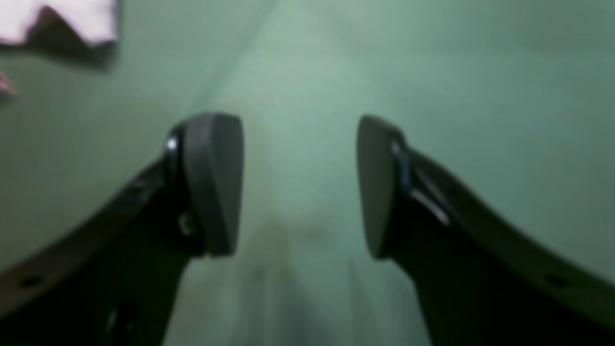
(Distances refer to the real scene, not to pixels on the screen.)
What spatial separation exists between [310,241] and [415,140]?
7.4 cm

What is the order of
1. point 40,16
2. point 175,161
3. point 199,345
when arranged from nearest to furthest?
point 175,161, point 199,345, point 40,16

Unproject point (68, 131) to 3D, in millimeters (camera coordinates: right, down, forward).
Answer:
(-143, -25, 195)

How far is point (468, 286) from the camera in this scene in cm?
6.7

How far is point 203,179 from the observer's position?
0.08 meters

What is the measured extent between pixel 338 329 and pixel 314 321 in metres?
0.01

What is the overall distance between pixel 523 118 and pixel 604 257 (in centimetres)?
7.1

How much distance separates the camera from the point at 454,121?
17.6 cm

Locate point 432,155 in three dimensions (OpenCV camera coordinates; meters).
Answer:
(0.063, -0.009, 0.171)

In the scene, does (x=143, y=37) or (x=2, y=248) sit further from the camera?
(x=143, y=37)

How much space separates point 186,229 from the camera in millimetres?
89

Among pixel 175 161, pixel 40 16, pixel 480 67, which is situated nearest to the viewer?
pixel 175 161

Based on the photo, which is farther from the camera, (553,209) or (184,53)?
(184,53)

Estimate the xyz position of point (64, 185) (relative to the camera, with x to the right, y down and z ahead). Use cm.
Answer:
(-13.6, 0.7, 18.4)

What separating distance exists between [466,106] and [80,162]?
0.706 ft

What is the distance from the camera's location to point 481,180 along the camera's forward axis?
6.49 inches

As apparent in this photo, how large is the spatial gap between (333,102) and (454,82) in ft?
0.22

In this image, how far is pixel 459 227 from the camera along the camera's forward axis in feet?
0.23

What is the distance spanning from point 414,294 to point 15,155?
23.4cm

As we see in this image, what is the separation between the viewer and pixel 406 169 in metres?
0.08

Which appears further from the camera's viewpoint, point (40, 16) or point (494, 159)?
point (40, 16)

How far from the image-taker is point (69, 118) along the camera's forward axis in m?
0.20

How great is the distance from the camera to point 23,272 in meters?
0.06
